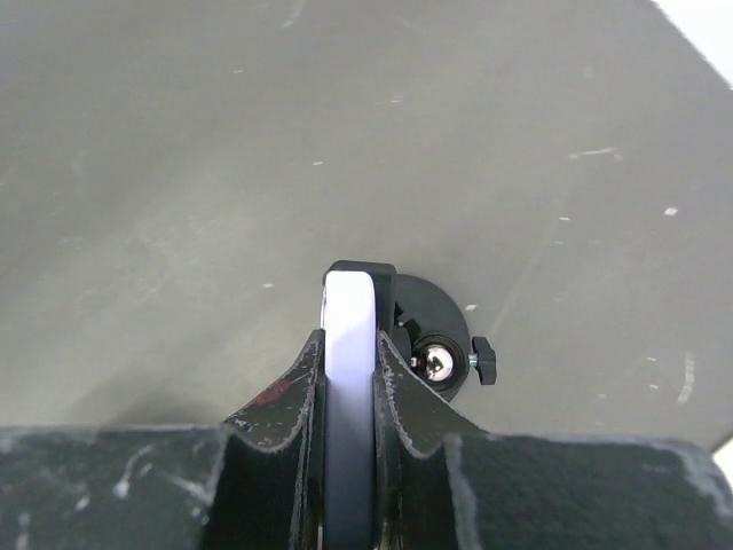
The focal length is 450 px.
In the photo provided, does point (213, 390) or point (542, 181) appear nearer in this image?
point (213, 390)

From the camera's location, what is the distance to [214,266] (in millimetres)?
355

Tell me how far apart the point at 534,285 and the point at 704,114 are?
0.215 m

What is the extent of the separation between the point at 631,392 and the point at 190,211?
37.9cm

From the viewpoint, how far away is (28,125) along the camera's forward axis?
36.5 cm

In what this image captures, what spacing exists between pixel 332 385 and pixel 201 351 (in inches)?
10.78

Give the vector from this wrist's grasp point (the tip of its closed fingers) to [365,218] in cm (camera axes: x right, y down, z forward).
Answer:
(0.3, -6.9, 21.3)

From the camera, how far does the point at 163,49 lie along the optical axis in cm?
37.6

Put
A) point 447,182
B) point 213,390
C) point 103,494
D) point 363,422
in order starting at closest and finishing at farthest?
point 103,494 → point 363,422 → point 213,390 → point 447,182

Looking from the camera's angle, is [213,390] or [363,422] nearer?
[363,422]

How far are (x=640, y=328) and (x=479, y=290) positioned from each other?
134 millimetres

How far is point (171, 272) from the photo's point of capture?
354mm

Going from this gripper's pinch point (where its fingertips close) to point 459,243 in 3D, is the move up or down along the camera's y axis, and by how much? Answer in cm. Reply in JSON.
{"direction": "up", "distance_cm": 4.9}

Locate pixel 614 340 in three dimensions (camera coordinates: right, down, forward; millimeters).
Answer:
(198, 49, 355)

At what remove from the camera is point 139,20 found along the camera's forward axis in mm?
379

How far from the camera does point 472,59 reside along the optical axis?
1.252 ft

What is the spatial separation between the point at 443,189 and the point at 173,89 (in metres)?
0.240

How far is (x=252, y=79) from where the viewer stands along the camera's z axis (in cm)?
37.5

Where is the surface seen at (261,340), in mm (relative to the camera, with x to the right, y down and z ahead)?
(-81, 48, 349)

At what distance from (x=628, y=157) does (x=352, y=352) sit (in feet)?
1.213

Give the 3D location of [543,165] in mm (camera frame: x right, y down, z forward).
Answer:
(147, -94, 371)

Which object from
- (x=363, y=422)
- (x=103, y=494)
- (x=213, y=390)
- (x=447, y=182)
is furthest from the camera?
(x=447, y=182)

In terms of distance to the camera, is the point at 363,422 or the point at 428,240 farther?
the point at 428,240

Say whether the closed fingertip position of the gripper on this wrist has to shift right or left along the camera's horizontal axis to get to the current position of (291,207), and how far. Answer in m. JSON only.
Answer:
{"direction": "left", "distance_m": 0.057}

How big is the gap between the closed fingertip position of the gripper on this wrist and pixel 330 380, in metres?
0.046

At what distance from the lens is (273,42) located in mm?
379

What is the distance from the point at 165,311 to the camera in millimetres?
350
